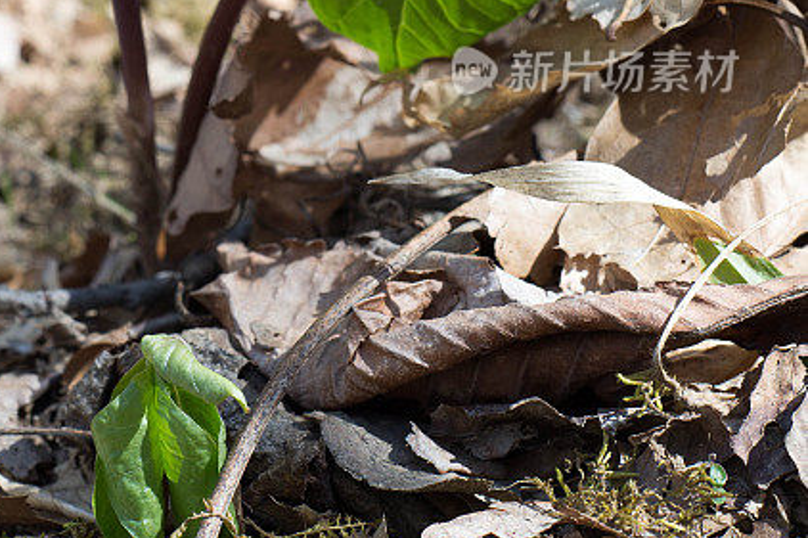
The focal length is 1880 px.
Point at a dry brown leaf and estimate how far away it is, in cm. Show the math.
Pixel: (290, 131)
Edges: (165, 228), (374, 64)
Span in the image = sqrt((374 - 165)^2 + (228 - 64)^2) = 266 px
Real span: about 6.1 cm
Depth = focal length * real span / span in the image = 1880 * 6.1 / 266 = 43.1 cm
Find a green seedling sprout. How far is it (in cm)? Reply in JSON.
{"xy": [159, 447], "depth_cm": 33.6}
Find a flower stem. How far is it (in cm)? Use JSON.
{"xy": [131, 50], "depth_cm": 41.2}
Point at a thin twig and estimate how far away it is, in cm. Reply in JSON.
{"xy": [217, 514], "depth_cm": 32.8}
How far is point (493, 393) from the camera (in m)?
0.36
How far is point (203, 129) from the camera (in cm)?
42.9
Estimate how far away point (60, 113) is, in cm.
55.2
